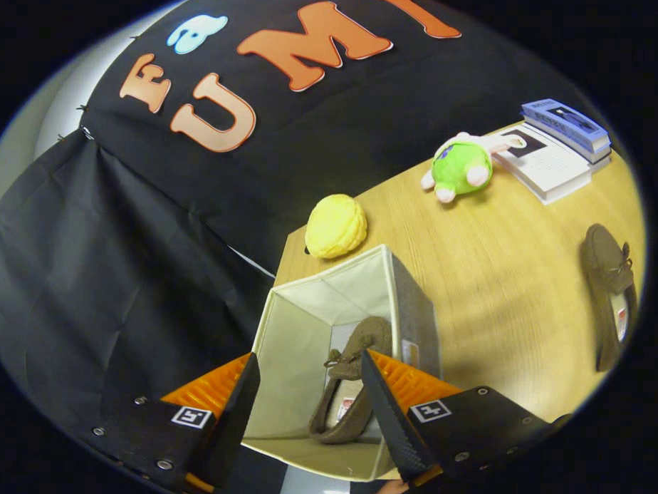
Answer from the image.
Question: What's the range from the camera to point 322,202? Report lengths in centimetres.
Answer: Close to 56.8 cm.

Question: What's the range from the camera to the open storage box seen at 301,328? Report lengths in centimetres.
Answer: Close to 35.0 cm.

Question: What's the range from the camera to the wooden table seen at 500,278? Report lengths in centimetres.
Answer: Close to 28.2 cm.

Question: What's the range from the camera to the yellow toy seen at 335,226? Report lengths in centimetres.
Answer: Close to 49.9 cm.

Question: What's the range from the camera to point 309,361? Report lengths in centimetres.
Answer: Close to 33.2 cm.

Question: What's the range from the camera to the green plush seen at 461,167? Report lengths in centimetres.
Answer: Close to 34.4 cm.

